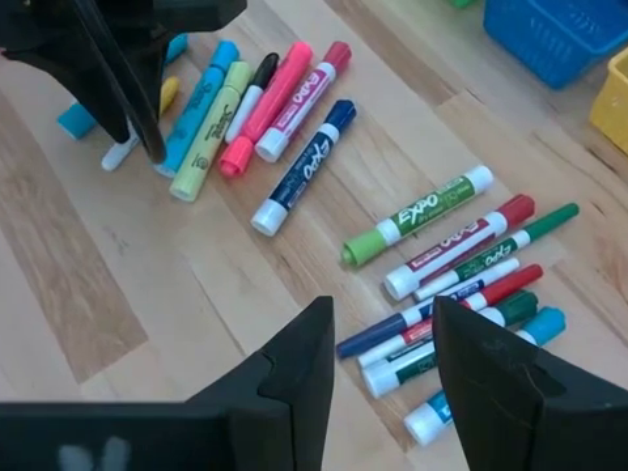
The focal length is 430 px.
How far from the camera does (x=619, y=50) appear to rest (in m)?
0.339

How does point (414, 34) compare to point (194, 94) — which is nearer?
point (194, 94)

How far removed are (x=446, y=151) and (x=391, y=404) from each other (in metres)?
0.188

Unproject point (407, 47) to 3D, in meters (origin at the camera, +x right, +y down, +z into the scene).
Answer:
(0.081, -0.161, 0.360)

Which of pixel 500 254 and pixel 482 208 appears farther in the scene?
pixel 482 208

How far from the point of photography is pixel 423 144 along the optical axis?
32.3cm

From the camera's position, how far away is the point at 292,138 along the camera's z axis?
0.317m

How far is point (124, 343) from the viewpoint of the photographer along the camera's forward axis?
0.888ft

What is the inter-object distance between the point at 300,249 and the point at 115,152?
0.153 m

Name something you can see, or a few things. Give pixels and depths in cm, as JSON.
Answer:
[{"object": "markers", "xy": [446, 242], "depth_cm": 27.6}]

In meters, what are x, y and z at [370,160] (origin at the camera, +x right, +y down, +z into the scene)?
(0.043, -0.057, 0.318)

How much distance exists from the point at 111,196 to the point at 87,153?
0.043 meters

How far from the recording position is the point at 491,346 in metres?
0.074

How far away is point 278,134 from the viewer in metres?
0.307

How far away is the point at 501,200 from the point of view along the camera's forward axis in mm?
303

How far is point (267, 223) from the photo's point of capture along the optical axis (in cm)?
28.2

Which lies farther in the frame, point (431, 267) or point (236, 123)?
point (236, 123)

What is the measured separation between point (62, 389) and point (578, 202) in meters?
0.368
